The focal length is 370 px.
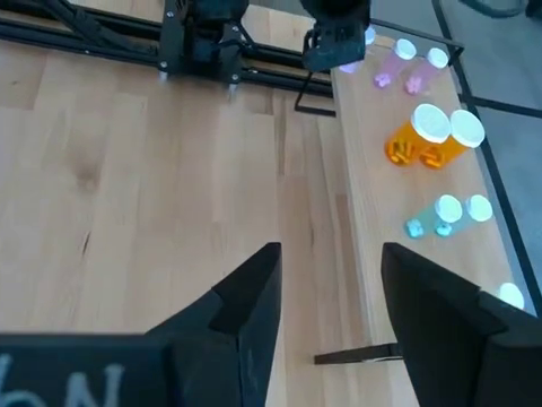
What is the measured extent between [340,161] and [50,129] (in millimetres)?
420

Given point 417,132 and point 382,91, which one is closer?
point 417,132

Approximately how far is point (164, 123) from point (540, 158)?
2.405m

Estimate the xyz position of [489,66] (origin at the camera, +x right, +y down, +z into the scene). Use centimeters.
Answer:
(149.5, -93.9, 238.4)

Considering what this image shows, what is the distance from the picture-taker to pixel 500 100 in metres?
2.261

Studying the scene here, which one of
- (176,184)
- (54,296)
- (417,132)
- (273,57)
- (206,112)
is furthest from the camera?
(273,57)

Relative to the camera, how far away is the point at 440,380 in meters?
0.071

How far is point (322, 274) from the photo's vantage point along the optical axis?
0.509m

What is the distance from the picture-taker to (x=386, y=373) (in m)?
0.475

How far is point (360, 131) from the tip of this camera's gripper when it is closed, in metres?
0.358

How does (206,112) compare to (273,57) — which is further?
(273,57)

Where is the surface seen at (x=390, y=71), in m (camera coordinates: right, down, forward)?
(0.154, -0.170, 0.460)

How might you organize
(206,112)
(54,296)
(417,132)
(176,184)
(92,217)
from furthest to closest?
(206,112) > (176,184) > (92,217) > (54,296) > (417,132)

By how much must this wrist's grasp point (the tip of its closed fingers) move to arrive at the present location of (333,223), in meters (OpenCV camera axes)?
(0.078, 0.012, 0.439)

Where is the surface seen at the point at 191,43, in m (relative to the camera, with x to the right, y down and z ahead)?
(-0.119, -0.240, 0.552)

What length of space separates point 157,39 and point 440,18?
254.9 centimetres

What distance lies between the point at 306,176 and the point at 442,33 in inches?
95.24

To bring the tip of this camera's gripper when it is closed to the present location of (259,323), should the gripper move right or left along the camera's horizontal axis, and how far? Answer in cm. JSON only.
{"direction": "left", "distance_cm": 1.9}

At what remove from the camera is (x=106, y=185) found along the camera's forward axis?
0.480 m

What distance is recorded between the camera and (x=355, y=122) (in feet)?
1.446

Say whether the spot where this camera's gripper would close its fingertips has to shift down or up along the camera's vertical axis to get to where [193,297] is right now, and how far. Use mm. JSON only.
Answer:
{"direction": "down", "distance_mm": 97}

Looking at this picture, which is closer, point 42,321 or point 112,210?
point 42,321

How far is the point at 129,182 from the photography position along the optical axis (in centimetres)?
49.0

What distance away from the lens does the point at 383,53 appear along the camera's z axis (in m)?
0.512

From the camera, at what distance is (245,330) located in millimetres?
65

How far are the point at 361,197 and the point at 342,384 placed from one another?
0.244m

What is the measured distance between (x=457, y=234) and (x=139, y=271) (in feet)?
1.248
